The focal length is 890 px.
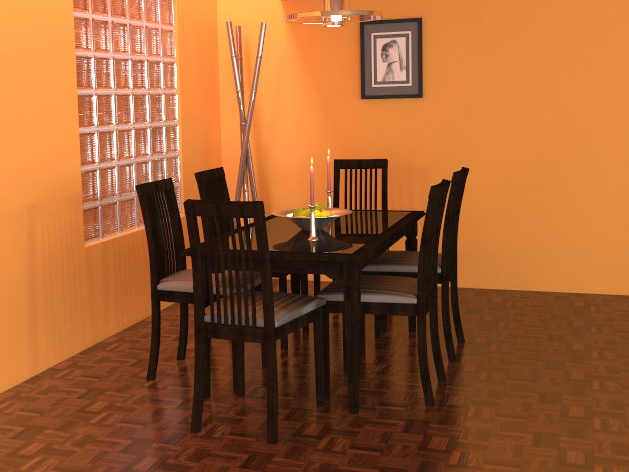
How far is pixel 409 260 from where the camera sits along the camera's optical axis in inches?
152

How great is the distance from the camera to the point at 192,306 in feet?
16.0

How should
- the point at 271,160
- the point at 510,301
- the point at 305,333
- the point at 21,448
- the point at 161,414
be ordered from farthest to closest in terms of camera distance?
the point at 271,160 > the point at 510,301 > the point at 305,333 > the point at 161,414 > the point at 21,448

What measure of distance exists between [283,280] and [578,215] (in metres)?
1.93

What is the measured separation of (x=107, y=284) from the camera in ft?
13.9

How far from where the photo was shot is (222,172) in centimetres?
429

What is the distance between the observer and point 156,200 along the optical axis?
3.64 meters

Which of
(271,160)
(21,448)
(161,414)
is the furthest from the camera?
(271,160)

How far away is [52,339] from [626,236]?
10.1 feet

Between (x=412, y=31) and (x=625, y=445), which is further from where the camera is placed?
(x=412, y=31)

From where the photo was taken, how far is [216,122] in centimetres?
546

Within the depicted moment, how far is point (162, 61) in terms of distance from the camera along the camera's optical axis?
4.75m

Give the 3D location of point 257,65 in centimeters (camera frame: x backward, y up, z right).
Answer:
(-507, 98, -33)

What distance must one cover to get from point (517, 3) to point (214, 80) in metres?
1.83

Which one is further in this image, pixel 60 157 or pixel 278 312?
pixel 60 157

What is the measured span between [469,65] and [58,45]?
2.37 m

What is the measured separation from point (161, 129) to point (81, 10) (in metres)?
0.97

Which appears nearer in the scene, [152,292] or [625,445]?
[625,445]

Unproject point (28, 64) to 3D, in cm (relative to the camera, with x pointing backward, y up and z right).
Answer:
(-355, 70, -117)

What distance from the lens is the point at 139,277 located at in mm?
4547

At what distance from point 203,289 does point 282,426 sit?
55 centimetres

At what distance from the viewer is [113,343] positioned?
4.15 meters

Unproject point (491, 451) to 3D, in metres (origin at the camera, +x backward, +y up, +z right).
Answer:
(-2.88, -0.68, 0.55)
